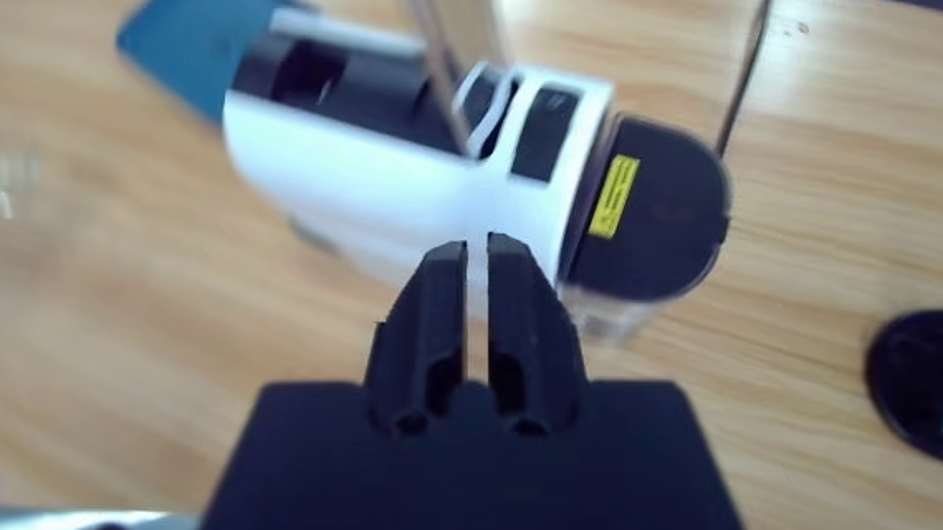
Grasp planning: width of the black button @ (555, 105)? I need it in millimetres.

18

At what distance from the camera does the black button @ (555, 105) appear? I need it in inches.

8.6

